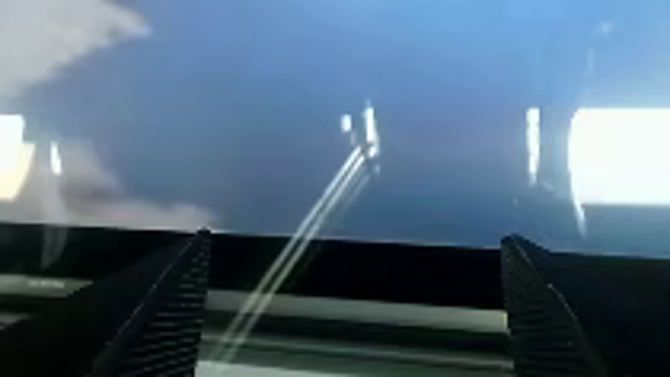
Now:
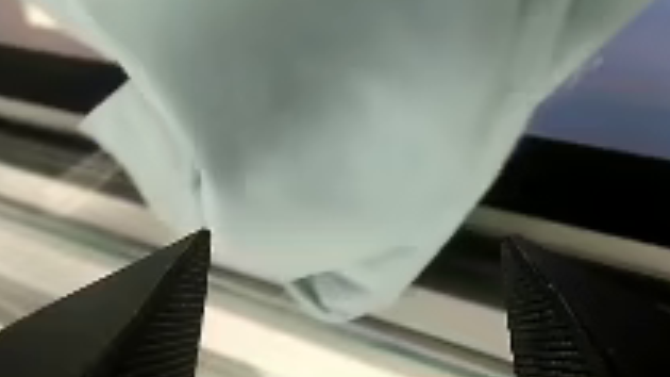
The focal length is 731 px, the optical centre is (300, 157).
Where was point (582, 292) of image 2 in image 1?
on the gripper
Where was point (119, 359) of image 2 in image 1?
on the gripper
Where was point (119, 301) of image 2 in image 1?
on the gripper
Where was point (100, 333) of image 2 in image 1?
on the gripper
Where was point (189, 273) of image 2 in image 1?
on the gripper
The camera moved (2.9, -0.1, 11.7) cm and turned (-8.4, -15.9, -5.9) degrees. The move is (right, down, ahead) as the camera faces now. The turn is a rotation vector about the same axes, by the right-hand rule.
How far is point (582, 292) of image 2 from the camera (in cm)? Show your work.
Match in image 1: it moves with the camera, so can't triangulate
Estimated depth ~ 14.1 cm
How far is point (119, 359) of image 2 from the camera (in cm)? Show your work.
Match in image 1: it moves with the camera, so can't triangulate
Estimated depth ~ 12.8 cm
